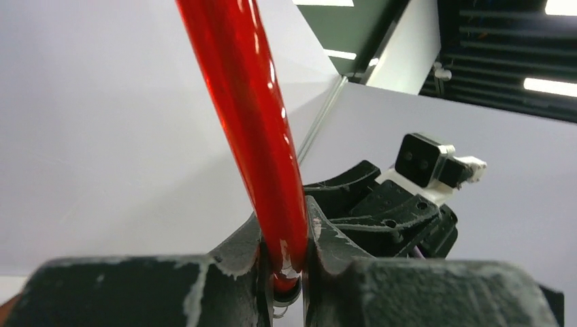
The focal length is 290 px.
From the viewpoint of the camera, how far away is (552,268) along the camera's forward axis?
2.280 feet

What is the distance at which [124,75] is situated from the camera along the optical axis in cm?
63.2

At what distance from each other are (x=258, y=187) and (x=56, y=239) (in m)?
0.777

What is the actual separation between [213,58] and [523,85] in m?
2.830

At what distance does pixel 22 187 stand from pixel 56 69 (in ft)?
0.767

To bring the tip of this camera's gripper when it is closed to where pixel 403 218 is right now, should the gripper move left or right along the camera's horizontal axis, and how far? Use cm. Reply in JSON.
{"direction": "right", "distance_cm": 8.4}

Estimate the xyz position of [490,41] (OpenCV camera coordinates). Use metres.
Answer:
(1.385, -0.861, 2.045)

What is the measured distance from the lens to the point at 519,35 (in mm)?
1899

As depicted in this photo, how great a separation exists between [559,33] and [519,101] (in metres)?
0.682

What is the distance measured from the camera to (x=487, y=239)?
78.0cm

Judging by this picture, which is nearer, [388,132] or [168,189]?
[168,189]

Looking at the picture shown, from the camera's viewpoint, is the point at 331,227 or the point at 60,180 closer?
the point at 331,227

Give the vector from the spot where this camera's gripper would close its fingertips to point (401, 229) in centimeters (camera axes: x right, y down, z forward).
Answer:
(8.2, 3.0, 6.7)

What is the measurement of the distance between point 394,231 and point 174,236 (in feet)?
2.612

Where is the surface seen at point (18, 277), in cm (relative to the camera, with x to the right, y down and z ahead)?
(-54.2, 22.2, 57.5)

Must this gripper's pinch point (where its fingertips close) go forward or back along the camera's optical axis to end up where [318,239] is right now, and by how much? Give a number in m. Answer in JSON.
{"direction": "back", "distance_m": 0.059}

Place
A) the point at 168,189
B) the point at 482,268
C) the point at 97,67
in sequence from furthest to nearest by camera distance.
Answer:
1. the point at 168,189
2. the point at 97,67
3. the point at 482,268

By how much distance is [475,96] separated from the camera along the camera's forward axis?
2.554 meters

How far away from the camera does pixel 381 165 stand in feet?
3.300

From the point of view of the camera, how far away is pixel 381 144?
3.402 ft

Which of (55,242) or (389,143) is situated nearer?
(55,242)

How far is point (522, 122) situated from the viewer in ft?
2.806

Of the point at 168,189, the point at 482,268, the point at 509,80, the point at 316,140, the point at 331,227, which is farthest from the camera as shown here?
the point at 509,80

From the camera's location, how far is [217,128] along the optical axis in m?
0.861

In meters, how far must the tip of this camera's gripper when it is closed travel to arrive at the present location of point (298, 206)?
0.072

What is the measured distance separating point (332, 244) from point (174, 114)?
749 millimetres

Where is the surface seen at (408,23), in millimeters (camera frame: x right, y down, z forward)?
(681, -832, 1724)
